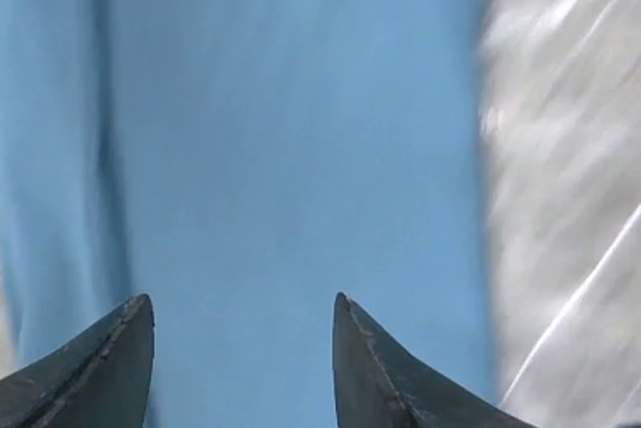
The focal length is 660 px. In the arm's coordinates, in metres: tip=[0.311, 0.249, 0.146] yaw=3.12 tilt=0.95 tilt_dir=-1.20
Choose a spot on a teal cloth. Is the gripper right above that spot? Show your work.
Teal cloth: at (234, 17)
Where the gripper would land: (413, 270)
Gap right in the picture ≈ -0.080 m
Gap up in the picture ≈ 0.112 m
Picture right, in the arm's axes = (cos(yaw), sin(yaw)) = (cos(3.12), sin(3.12)) = (-1.000, 0.022)
Picture up, in the arm's axes = (-sin(yaw), cos(yaw)) = (-0.022, -1.000)
Move = gap right * picture right + gap up * picture up = -0.080 * (-1.000, 0.022) + 0.112 * (-0.022, -1.000) = (0.078, -0.114) m
Goal = tip + move = (0.311, 0.249) + (0.078, -0.114) = (0.389, 0.135) m
Distance to move = sqrt(0.078^2 + (-0.114)^2) = 0.138 m
Lined up (within 0.02 m)? 0.138 >= 0.02, so no
